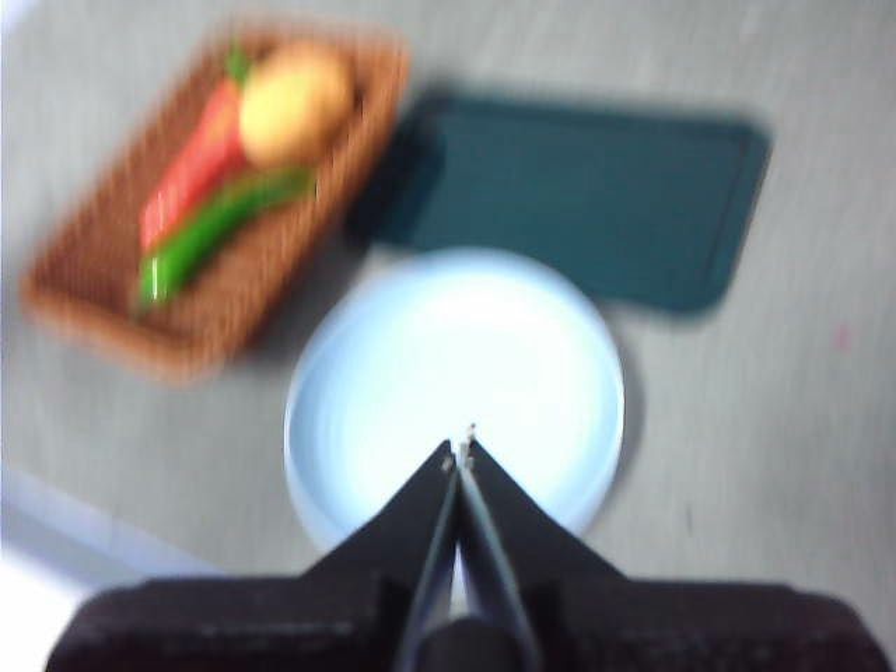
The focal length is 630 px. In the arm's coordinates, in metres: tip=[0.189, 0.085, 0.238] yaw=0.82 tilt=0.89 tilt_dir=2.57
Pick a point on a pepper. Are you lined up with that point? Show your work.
Pepper: at (210, 231)
Where the gripper would land, going straight down: (554, 606)
Gap right in the picture ~ -0.223 m
Gap up in the picture ~ 0.245 m
Picture right, in the arm's axes = (cos(yaw), sin(yaw)) = (cos(0.82), sin(0.82)) = (0.682, 0.731)
Picture up, in the arm's axes = (-sin(yaw), cos(yaw)) = (-0.731, 0.682)
Move = gap right * picture right + gap up * picture up = -0.223 * (0.682, 0.731) + 0.245 * (-0.731, 0.682) = (-0.331, 0.004) m
New position = tip + move = (0.189, 0.085) + (-0.331, 0.004) = (-0.142, 0.089) m
Distance to move = sqrt((-0.331)**2 + 0.004**2) = 0.331 m
Lined up (within 0.02 m)? 0.331 >= 0.02, so no
